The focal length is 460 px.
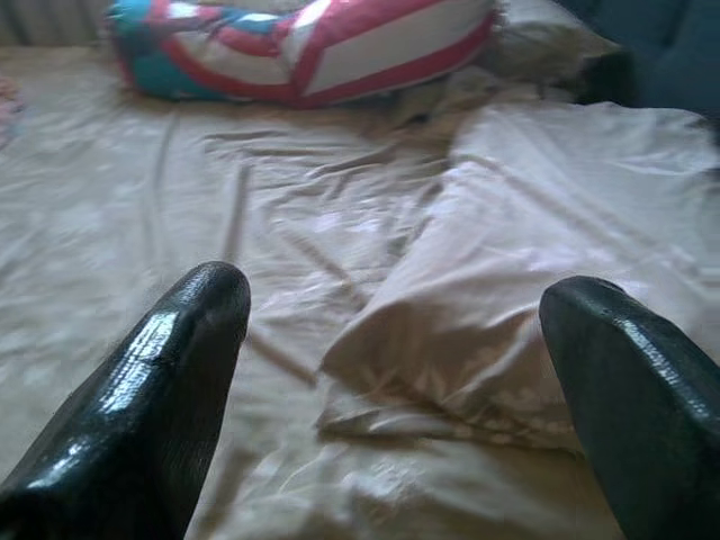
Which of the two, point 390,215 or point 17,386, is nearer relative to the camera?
point 17,386

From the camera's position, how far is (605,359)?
78mm

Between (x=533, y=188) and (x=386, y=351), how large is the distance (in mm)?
288

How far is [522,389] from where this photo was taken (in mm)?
395

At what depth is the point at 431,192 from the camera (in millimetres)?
773

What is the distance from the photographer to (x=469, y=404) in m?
0.418

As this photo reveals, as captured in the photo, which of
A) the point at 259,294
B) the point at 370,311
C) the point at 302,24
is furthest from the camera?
the point at 302,24

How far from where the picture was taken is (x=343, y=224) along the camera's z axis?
70.7cm

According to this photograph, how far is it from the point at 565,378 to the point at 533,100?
3.066ft

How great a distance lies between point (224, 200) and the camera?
0.750m

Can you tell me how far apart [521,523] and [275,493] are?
0.689 ft

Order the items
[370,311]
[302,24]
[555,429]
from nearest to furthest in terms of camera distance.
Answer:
[555,429]
[370,311]
[302,24]

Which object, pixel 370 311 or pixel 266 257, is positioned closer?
pixel 370 311

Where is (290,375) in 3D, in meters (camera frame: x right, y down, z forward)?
(-0.075, 0.110, 0.477)

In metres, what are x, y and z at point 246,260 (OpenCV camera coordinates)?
(-0.162, -0.014, 0.635)

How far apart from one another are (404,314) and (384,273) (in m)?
0.171

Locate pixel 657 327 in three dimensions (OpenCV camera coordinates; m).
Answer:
(0.047, 0.009, 0.071)

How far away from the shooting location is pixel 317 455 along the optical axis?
0.410 meters

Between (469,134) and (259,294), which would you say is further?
(469,134)

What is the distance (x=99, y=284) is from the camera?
59.3 centimetres

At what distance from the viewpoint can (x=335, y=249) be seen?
2.138 feet

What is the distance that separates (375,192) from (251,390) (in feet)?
1.406

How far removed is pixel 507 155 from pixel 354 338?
37.2cm
